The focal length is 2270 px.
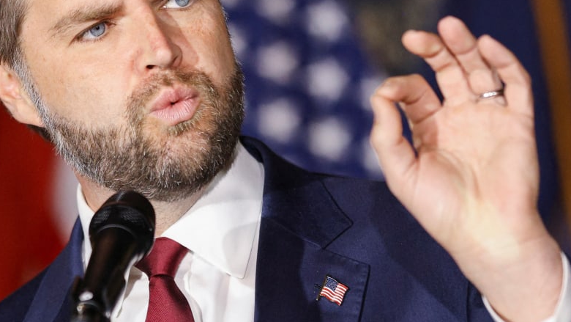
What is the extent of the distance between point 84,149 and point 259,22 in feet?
12.2

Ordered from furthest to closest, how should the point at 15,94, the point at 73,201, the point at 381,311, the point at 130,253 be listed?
the point at 73,201, the point at 15,94, the point at 381,311, the point at 130,253

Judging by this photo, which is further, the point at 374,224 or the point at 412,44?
the point at 374,224

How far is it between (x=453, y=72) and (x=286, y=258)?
46 cm

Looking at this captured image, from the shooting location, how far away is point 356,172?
21.4ft

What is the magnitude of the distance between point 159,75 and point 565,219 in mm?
3542

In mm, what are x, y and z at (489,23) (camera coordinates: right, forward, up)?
(581, 6473, 390)

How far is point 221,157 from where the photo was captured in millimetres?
2980

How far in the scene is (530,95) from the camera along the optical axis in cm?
254

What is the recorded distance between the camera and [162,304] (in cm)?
295

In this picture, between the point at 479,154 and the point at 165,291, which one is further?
the point at 165,291

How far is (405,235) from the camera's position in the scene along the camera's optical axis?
3.00 meters

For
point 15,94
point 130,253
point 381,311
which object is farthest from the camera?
point 15,94

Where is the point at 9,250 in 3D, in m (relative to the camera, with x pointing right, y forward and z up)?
(-0.79, 6.52, -0.26)

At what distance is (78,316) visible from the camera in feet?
7.01

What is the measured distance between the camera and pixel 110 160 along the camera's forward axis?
2964 mm

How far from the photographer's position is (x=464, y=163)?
2.53 metres

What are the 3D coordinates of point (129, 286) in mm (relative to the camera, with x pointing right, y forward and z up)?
(-210, 3055, -168)

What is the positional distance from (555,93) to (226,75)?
11.0 feet

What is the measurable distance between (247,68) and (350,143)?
1.21ft

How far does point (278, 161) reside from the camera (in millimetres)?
3242

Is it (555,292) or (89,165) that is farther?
(89,165)

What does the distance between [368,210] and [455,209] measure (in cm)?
66
